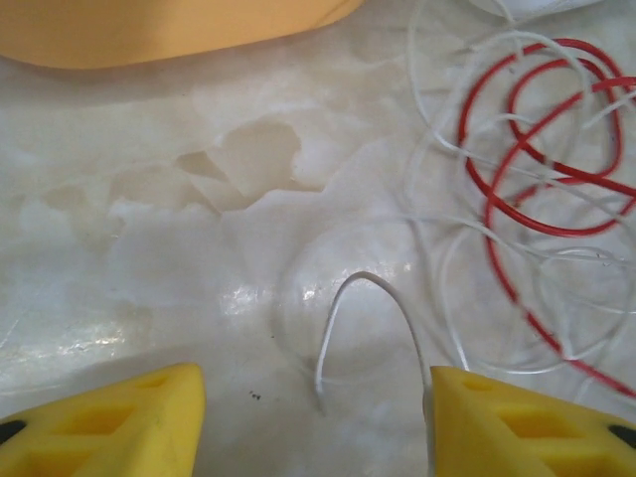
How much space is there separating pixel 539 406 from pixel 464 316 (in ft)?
0.234

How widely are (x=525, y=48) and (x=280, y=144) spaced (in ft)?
0.420

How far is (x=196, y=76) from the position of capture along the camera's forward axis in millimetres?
122

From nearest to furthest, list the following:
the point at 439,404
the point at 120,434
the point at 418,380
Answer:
the point at 120,434
the point at 439,404
the point at 418,380

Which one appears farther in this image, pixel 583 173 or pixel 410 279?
pixel 583 173

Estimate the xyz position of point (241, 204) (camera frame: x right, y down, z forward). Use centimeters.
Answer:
(-2.1, -1.2, 12.1)

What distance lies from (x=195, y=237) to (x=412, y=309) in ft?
0.249

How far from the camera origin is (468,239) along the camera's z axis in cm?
14.7

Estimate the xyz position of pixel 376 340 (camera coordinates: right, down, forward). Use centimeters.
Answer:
(2.1, 3.2, 12.8)

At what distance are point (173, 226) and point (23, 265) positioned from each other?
3.8 centimetres

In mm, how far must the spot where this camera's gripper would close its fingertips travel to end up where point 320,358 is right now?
28

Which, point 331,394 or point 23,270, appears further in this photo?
point 331,394

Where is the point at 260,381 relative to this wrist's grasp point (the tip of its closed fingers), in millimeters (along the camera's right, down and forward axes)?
(-16, 7, 21)

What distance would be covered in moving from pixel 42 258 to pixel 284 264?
6.6cm

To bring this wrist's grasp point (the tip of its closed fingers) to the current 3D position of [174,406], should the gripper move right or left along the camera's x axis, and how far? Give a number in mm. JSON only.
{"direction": "left", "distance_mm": 28}

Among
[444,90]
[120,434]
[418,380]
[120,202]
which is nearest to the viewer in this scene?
[120,434]

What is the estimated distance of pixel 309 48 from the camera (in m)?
0.137

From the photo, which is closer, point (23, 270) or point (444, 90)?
point (23, 270)

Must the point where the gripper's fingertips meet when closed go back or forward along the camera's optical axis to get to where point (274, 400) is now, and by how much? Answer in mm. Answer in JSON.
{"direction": "forward", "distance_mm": 21}

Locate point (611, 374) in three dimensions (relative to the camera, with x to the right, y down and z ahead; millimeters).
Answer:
(125, 55, 161)

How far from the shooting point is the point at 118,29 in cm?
8.8

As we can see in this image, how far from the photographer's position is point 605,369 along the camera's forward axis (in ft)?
0.525

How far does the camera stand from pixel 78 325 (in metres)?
0.101

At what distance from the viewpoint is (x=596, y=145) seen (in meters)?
0.180

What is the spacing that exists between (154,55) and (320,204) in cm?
6.4

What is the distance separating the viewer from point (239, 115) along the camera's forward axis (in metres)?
0.125

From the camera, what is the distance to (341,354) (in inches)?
4.87
